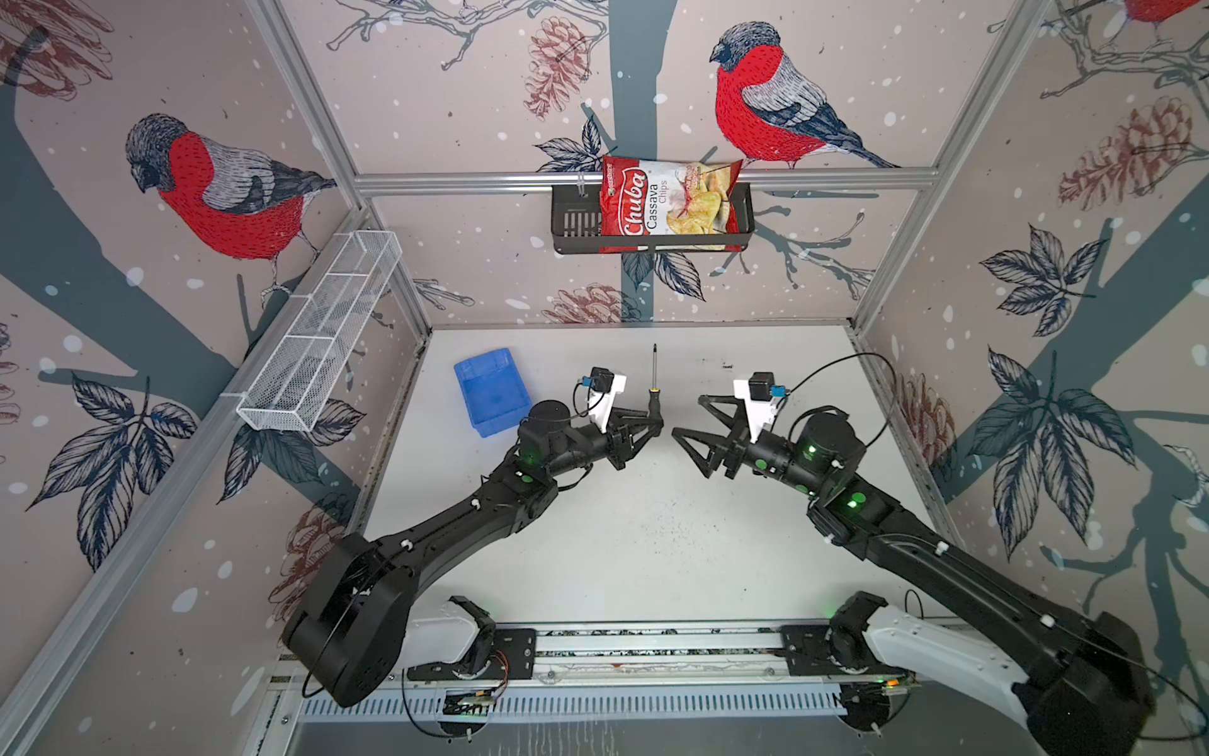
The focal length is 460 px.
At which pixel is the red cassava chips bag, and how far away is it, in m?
(638, 196), 0.888 m
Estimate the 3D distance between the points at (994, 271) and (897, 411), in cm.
40.7
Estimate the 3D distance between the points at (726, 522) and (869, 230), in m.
0.741
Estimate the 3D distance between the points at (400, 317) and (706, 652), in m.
1.024
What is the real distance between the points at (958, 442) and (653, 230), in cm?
74.3
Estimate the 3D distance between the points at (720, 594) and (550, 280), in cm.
81.1
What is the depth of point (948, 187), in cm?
94.1
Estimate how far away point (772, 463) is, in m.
0.613
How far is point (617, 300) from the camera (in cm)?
122.5
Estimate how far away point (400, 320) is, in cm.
118.3
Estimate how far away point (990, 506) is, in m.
0.843
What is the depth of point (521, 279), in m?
1.174
